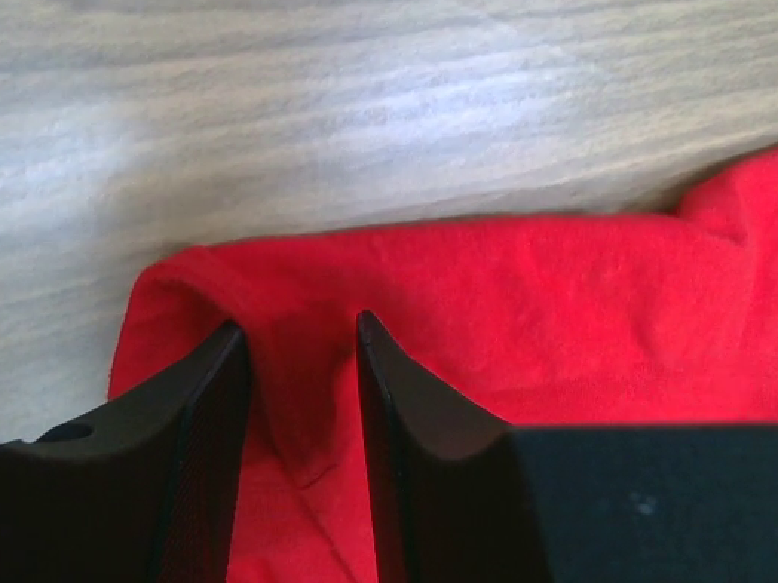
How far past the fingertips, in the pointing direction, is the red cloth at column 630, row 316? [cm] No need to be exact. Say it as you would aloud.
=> one centimetre
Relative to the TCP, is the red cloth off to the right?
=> yes
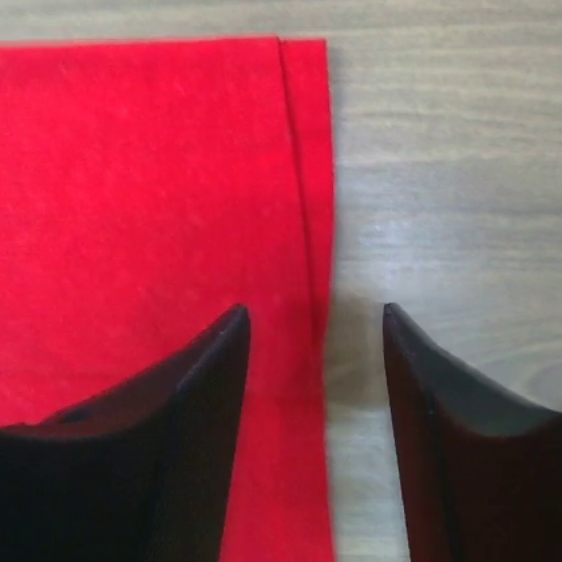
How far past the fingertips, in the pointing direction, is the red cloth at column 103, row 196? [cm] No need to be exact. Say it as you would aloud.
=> five centimetres
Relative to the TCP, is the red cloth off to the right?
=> no
